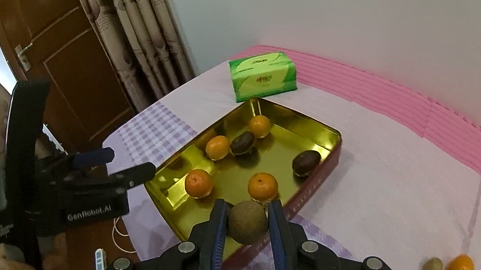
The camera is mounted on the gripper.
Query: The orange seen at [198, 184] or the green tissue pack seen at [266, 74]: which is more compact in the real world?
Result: The orange.
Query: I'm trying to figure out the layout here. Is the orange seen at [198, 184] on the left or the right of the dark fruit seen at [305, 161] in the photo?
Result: Left.
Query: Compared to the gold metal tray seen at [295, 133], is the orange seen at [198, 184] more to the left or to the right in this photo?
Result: Left.
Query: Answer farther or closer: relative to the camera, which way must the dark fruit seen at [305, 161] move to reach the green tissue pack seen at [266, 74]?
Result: Farther.
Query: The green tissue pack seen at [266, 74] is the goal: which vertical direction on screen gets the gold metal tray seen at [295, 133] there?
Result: Up.
